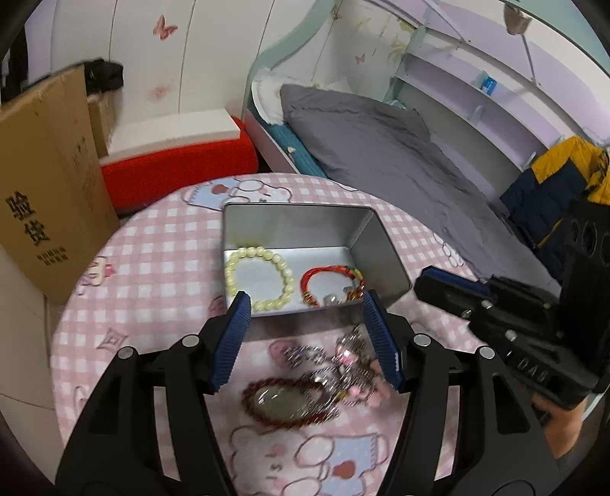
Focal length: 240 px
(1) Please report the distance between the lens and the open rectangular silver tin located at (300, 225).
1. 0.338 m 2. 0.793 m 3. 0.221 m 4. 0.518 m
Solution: 3. 0.221 m
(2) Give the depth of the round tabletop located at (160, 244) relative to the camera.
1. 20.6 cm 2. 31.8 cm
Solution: 1. 20.6 cm
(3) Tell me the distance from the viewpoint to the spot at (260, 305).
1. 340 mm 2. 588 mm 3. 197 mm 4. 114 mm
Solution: 3. 197 mm
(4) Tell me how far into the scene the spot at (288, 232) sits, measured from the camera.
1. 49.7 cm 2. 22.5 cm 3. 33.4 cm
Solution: 2. 22.5 cm
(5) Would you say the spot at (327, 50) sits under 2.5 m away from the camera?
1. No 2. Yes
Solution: 2. Yes
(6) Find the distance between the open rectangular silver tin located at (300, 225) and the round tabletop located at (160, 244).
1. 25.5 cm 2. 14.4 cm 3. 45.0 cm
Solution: 2. 14.4 cm
